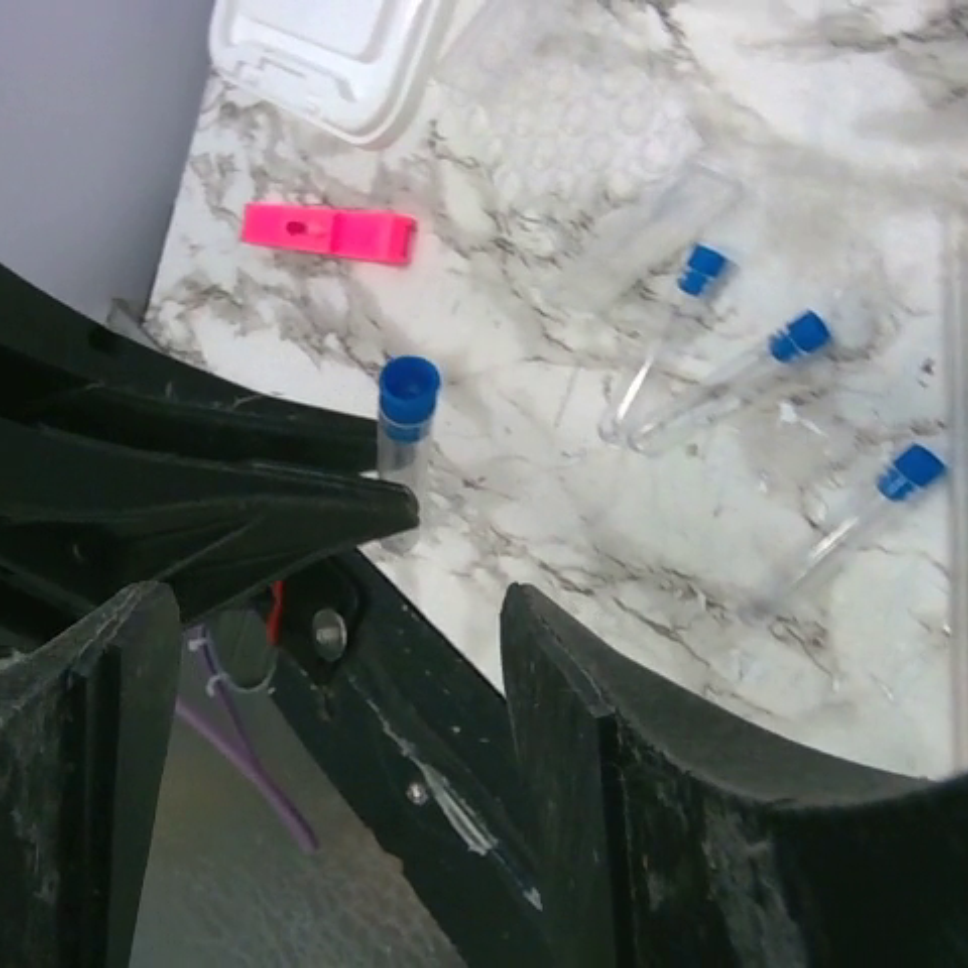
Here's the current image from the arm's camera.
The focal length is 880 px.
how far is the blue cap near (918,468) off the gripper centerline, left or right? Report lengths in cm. right 17.8
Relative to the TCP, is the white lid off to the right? no
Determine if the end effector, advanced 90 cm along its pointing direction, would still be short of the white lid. no
